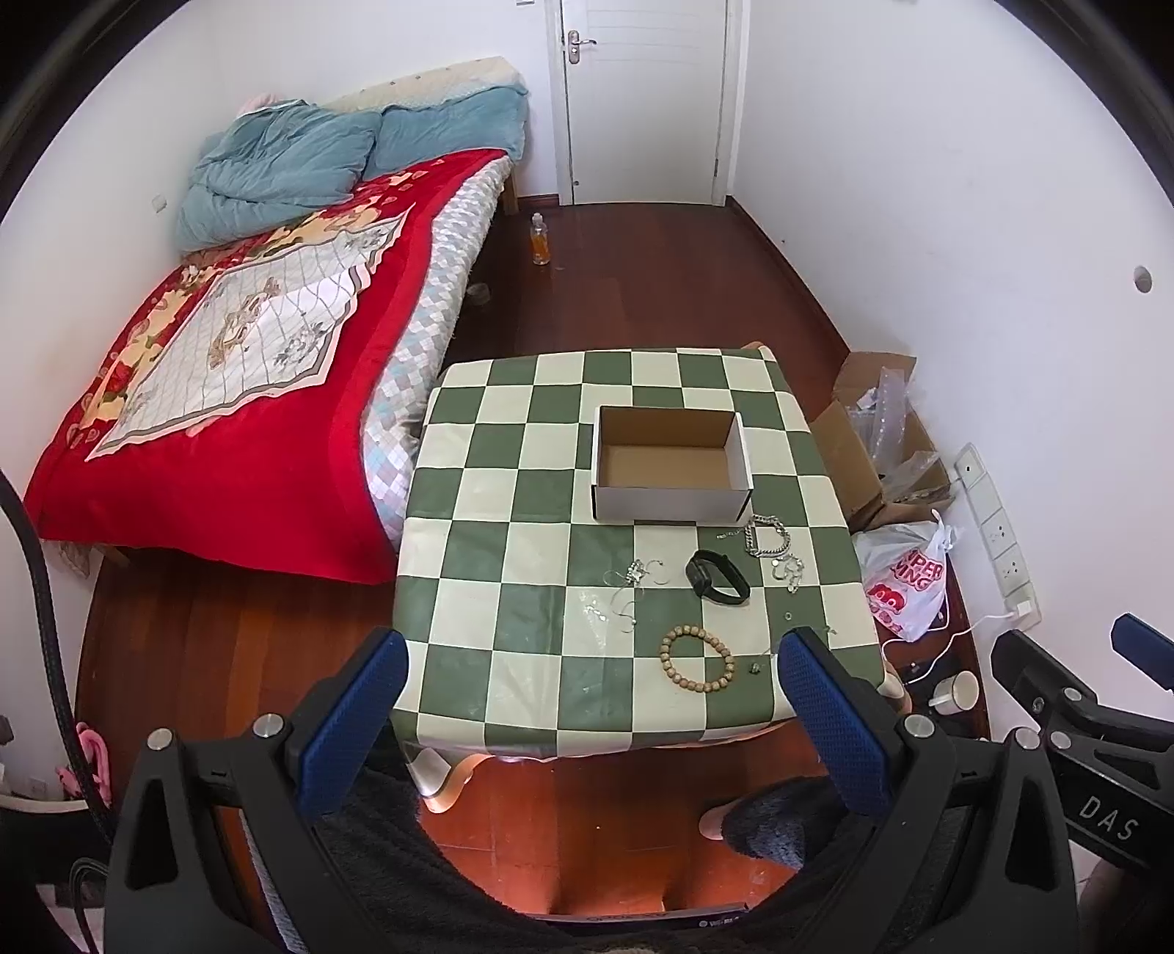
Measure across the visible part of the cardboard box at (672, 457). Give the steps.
Real size ≈ 14.1 cm
Edges: (671, 522), (673, 408)
Size in pixels = √((673 − 671)² + (522 − 408)²) = 114 px
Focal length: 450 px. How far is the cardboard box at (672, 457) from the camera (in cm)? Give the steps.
Distance from the camera = focal length × real size / size in pixels = 450 × 14.1 / 114 = 55.7 cm
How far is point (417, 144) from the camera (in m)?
1.414
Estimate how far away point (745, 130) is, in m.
1.586
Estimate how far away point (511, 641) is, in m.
0.455
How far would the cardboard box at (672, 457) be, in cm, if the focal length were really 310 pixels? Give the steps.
Distance from the camera = focal length × real size / size in pixels = 310 × 14.1 / 114 = 38.3 cm
